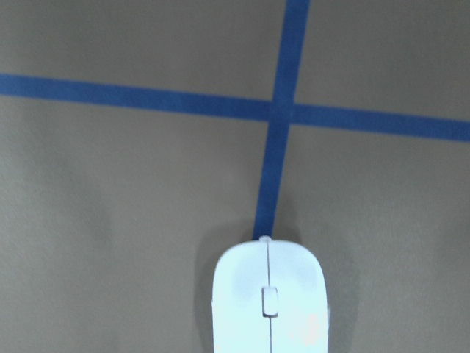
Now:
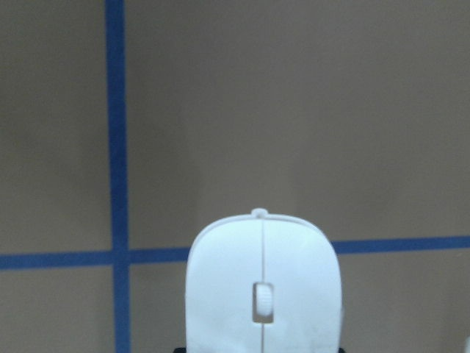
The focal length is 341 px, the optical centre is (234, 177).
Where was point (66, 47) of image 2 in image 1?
out of view
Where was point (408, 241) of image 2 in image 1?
out of view
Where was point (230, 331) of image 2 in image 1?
out of view
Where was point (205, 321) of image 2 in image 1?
out of view
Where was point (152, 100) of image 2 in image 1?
out of view
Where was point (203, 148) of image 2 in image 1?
out of view
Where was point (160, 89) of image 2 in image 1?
out of view
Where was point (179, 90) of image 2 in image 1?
out of view
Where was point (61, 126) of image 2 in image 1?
out of view
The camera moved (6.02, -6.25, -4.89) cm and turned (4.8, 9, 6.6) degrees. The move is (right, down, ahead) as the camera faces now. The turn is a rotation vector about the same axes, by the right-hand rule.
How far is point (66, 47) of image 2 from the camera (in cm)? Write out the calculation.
In image 1: out of view, so can't triangulate
Depth ≈ 17.8 cm
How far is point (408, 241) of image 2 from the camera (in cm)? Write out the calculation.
In image 1: out of view, so can't triangulate
Depth ≈ 24.0 cm
